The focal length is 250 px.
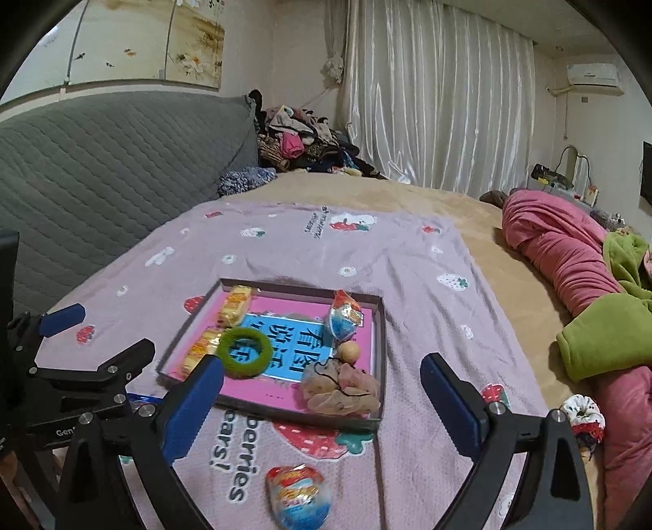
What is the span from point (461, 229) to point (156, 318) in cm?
96.0

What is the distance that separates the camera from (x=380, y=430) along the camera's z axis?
25.3 centimetres

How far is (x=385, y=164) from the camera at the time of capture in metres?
2.17

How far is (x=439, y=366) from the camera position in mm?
98

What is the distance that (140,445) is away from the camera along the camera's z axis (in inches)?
1.90

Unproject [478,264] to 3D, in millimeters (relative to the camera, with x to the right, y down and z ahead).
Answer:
(424, -56, 594)

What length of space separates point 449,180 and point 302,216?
2.18 m

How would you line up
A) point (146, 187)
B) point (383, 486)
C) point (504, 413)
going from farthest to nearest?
1. point (146, 187)
2. point (383, 486)
3. point (504, 413)

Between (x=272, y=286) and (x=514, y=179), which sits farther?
(x=514, y=179)

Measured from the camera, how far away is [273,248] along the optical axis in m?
0.60

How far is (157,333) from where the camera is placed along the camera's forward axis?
36.0 cm

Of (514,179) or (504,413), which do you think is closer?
(504,413)

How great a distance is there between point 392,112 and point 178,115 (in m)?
1.94

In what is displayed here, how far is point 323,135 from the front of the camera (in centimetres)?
174.2

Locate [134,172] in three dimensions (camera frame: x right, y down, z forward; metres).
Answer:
(-0.670, -0.399, 0.630)

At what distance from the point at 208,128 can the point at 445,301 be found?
4.275 feet

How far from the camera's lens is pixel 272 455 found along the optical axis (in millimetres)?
227

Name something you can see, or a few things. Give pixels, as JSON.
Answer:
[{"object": "floral scrunchie", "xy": [583, 415]}, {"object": "pink quilt", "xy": [558, 248]}]
